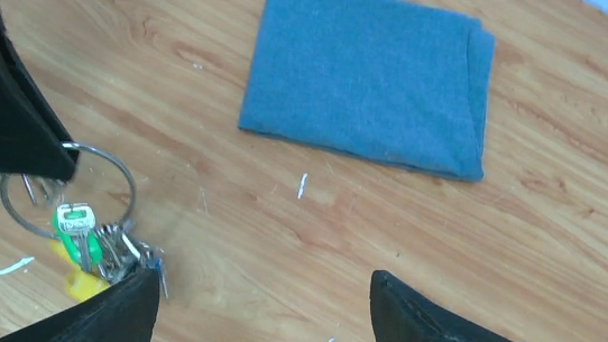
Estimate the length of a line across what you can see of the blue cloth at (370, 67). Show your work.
True size: about 23.7 cm
Opposite edges: (257, 41), (487, 95)
Apparent size = sqrt((487 - 257)^2 + (95 - 41)^2) = 236 px
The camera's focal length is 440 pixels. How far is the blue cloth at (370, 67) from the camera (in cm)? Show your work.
Distance from the camera = focal length * true size / apparent size = 440 * 23.7 / 236 = 44.2 cm
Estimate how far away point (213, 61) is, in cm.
42.7
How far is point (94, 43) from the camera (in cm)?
41.2
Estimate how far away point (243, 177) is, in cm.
39.6
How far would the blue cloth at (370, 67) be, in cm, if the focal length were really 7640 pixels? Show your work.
Distance from the camera = focal length * true size / apparent size = 7640 * 23.7 / 236 = 767.2 cm
